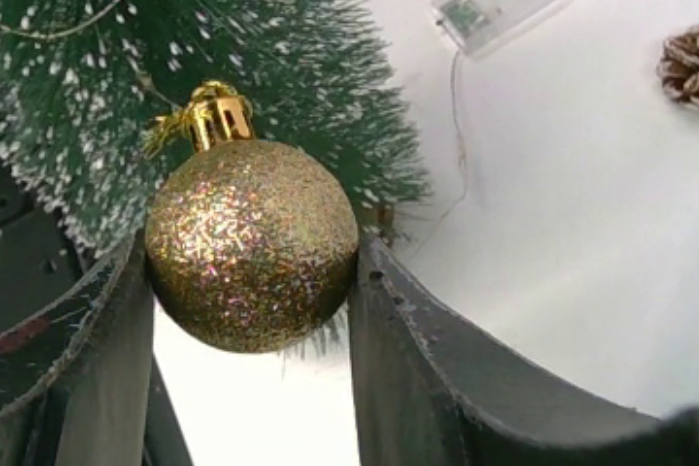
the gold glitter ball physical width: 3.5 cm
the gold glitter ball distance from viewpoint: 12.3 cm
